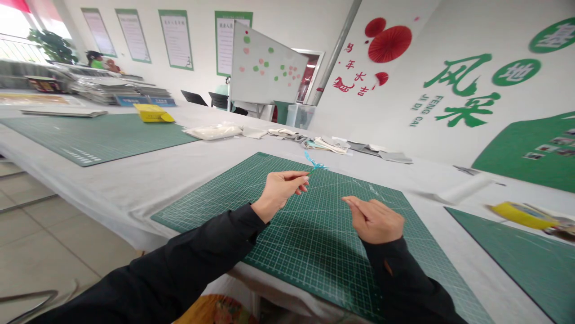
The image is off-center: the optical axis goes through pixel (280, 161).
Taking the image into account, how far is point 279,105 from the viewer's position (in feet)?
8.036

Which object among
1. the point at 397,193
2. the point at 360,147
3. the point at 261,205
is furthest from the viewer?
the point at 360,147

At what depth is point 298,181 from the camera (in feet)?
0.889

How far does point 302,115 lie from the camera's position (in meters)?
2.585

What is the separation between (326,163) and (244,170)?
39.7cm

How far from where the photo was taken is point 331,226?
1.059 ft

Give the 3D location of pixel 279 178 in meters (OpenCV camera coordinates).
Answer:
(-0.001, 0.044, 0.277)

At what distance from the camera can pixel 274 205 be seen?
9.41 inches

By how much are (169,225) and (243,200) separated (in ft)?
0.501

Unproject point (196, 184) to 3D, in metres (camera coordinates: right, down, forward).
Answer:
(-0.234, 0.085, 0.389)

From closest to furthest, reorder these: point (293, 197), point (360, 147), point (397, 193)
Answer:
1. point (293, 197)
2. point (397, 193)
3. point (360, 147)

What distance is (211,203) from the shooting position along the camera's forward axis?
0.334 m

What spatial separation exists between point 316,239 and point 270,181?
0.616ft

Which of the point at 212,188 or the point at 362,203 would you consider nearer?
the point at 362,203

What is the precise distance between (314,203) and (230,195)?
0.232 meters

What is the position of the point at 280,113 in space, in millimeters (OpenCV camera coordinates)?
(6, -1110, 2452)

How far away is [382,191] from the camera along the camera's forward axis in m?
0.511

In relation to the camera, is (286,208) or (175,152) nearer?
(286,208)

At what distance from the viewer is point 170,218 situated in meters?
0.285

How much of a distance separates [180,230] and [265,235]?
0.535 ft

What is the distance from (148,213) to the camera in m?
0.286

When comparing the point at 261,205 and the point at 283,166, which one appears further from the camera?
the point at 283,166

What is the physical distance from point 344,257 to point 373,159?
779 mm
